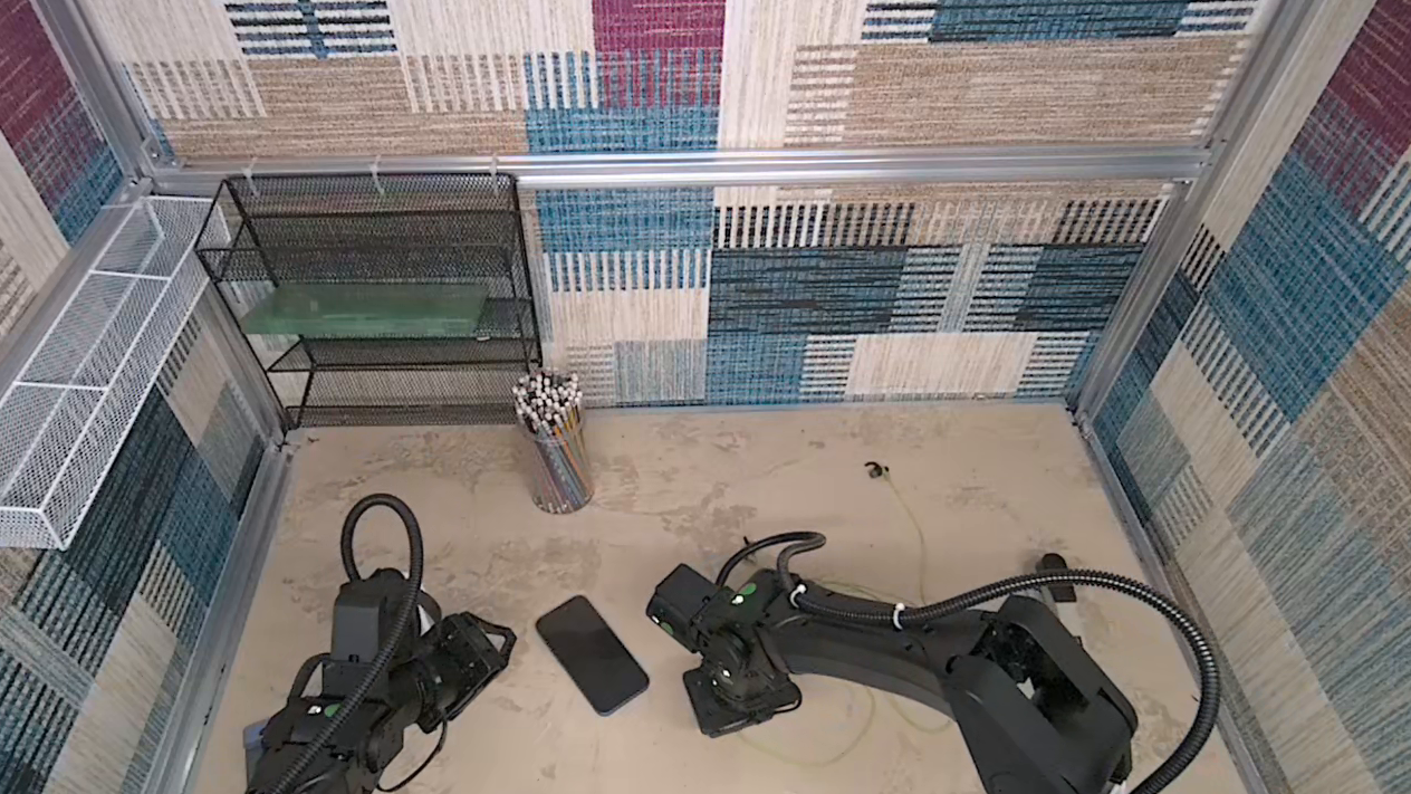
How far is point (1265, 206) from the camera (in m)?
0.903
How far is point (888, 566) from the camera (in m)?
1.056
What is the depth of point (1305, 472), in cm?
86.4
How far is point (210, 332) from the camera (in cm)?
109.8
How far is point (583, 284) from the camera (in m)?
1.112
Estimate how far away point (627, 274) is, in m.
1.099
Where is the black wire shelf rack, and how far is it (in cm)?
(362, 297), 107.5 cm
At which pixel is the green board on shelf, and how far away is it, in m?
(307, 311), 0.996 m
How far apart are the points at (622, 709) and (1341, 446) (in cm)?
76.3
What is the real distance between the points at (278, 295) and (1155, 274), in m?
1.108
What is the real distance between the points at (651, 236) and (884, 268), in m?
0.308
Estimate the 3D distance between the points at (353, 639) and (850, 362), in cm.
83.0
